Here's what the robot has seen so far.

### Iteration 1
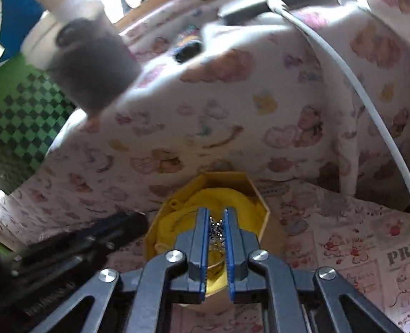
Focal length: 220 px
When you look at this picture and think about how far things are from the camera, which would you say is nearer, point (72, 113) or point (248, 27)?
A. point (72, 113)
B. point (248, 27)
B. point (248, 27)

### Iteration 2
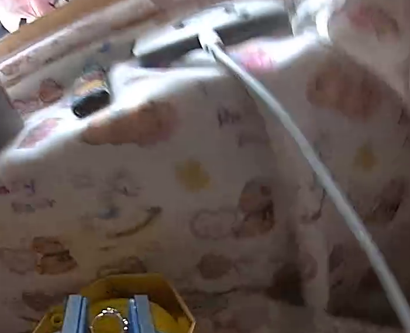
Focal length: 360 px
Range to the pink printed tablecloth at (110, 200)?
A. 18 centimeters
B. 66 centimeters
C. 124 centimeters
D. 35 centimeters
A. 18 centimeters
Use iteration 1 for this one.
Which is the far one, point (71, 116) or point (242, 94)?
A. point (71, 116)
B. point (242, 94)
A. point (71, 116)
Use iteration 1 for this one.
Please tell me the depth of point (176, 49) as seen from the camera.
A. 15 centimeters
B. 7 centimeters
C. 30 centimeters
A. 15 centimeters
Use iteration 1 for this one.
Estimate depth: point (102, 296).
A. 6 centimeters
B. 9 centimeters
A. 6 centimeters
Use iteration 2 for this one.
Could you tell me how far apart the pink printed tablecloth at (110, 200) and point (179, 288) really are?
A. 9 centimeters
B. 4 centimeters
A. 9 centimeters
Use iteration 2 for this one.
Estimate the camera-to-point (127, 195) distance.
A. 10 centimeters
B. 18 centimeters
B. 18 centimeters
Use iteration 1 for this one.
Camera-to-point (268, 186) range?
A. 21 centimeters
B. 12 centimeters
A. 21 centimeters
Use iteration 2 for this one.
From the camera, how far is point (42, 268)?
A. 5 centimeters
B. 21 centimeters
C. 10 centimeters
B. 21 centimeters
